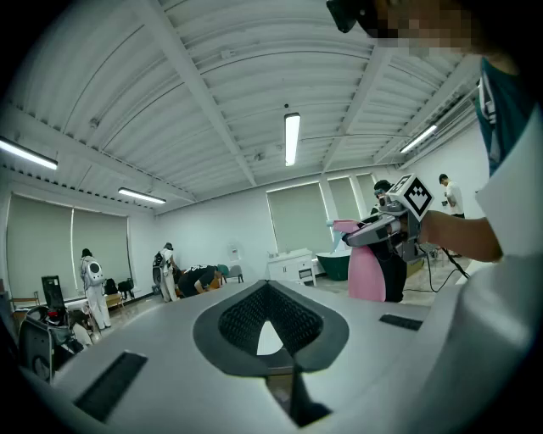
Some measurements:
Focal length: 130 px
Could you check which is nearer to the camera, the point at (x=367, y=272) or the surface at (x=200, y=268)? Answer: Going with the point at (x=367, y=272).
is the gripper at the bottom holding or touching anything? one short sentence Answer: No, it doesn't appear to be holding or touching anything.
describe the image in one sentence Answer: A fisheye view over a pale gripper body shows a bright room with several people, window blinds, ceiling lights, and someone at right beside a grey device with a black-and-white marker cube.
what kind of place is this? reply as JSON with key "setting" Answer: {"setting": "large indoor room with white walls and a ribbed white ceiling"}
